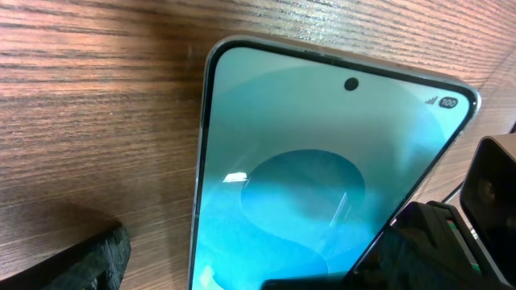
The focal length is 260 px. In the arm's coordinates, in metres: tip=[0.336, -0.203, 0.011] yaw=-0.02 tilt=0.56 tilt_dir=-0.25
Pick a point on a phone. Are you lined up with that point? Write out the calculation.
Phone: pixel (332, 125)
Where the gripper would land: (255, 237)
Gap right in the image ≈ 0.015 m
Gap up in the image ≈ 0.048 m
Image right, in the arm's axes = (cos(yaw), sin(yaw)) = (cos(-0.02), sin(-0.02)) = (1.000, -0.020)
Image up, in the arm's axes = (-sin(yaw), cos(yaw)) = (0.020, 1.000)
Move = gap right × image right + gap up × image up = 0.015 × (1.000, -0.020) + 0.048 × (0.020, 1.000) = (0.016, 0.048) m
Goal = tip + move = (0.336, -0.203) + (0.016, 0.048) = (0.352, -0.155) m
Distance to move = √(0.016² + 0.048²) = 0.051 m
Lined up (within 0.02 m)? 0.051 ≥ 0.02, so no
